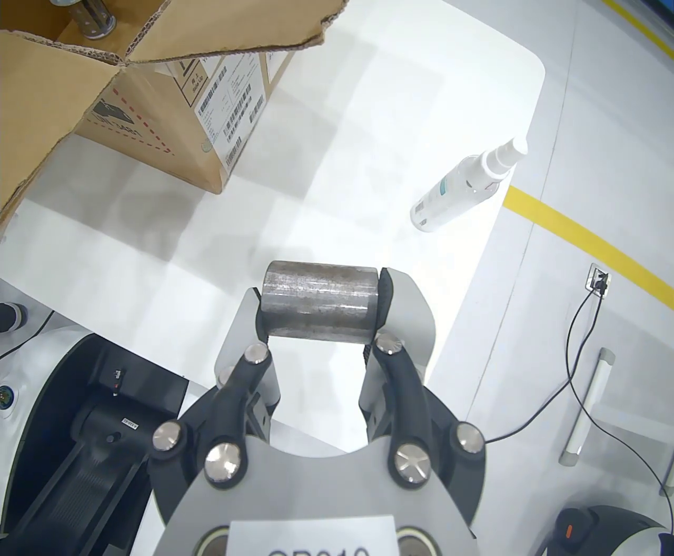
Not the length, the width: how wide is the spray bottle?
Around 38 mm across.
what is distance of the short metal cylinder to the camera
Maybe 106 mm.
